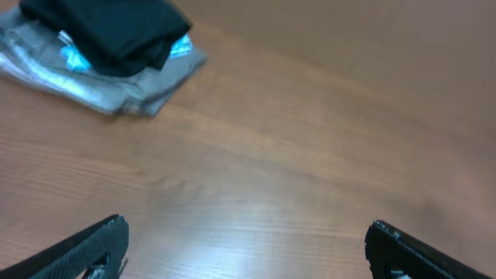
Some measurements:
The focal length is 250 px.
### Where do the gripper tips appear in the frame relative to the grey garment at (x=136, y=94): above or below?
below

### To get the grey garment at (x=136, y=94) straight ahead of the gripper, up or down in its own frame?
down

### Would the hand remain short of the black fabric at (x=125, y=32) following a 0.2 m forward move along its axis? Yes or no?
yes

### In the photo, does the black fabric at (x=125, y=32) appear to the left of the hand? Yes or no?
yes

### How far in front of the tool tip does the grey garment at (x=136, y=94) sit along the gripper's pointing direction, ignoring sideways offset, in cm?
approximately 33.6 cm

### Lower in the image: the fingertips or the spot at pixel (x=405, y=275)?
the spot at pixel (x=405, y=275)

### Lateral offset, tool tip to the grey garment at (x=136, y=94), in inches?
7.3 in to the left

